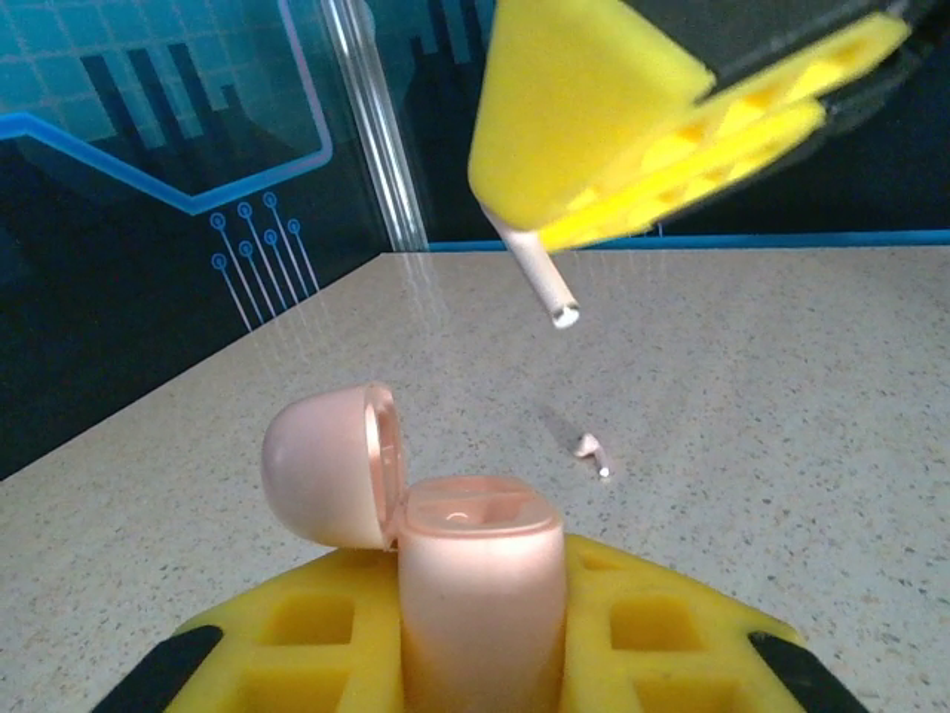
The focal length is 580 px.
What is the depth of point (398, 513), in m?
0.073
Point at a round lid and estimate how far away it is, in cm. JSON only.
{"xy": [331, 461], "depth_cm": 6.4}
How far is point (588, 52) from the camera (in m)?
0.077
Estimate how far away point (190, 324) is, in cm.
60.5
